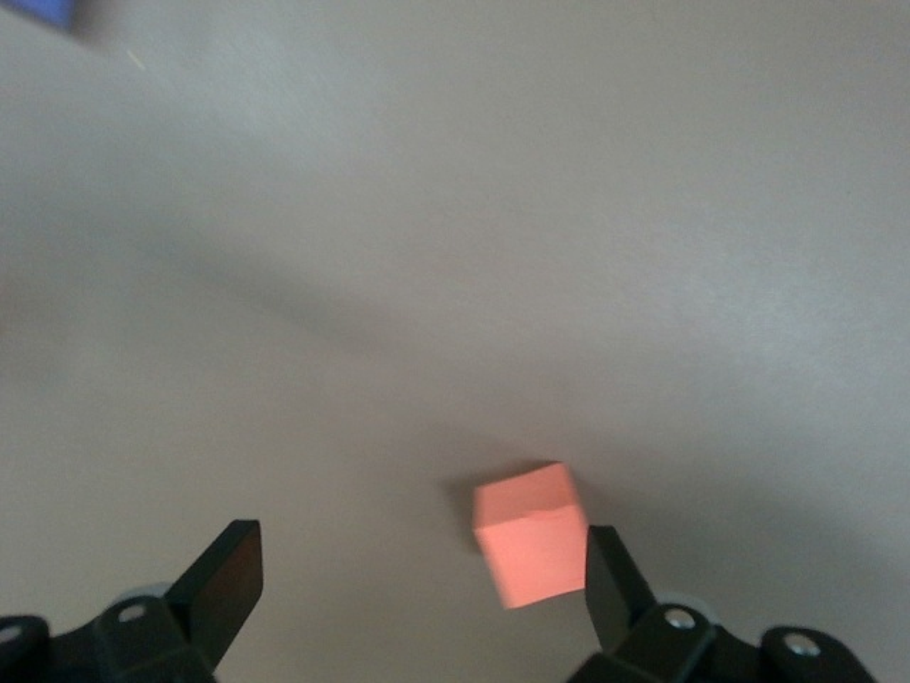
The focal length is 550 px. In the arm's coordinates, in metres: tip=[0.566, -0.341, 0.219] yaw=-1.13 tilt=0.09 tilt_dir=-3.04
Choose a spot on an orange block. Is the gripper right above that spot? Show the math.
Orange block: at (529, 515)
Going straight down, the gripper lands at: (454, 383)
Offset right in the picture ≈ 0.046 m
Offset up in the picture ≈ -0.068 m
Picture right, in the arm's axes = (cos(yaw), sin(yaw)) = (cos(-1.13), sin(-1.13)) = (0.427, -0.904)
Picture up, in the arm's axes = (-sin(yaw), cos(yaw)) = (0.904, 0.427)
Move = offset right * picture right + offset up * picture up = 0.046 * (0.427, -0.904) + (-0.068) * (0.904, 0.427) = (-0.042, -0.071) m
Goal = tip + move = (0.566, -0.341) + (-0.042, -0.071) = (0.524, -0.412) m
Length of the move = sqrt((-0.042)^2 + (-0.071)^2) = 0.082 m
Lined up (within 0.02 m)? 0.082 >= 0.02, so no
